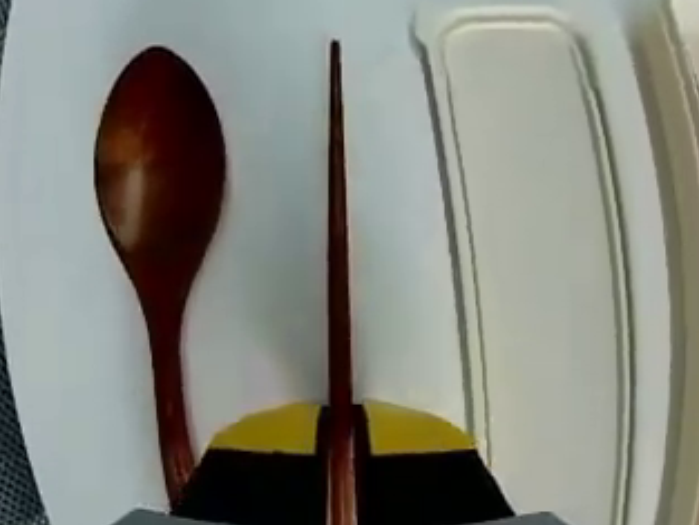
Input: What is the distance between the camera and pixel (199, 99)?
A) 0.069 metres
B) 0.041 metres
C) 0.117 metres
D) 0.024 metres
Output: C)
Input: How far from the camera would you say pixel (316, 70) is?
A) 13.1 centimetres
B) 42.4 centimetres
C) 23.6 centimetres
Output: A)
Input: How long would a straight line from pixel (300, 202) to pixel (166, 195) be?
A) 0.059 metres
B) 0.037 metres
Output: B)
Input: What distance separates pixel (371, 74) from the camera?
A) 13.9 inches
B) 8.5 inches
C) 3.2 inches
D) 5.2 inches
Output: D)
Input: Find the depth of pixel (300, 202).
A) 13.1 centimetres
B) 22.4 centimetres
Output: A)
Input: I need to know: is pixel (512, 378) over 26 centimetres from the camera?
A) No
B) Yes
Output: A)
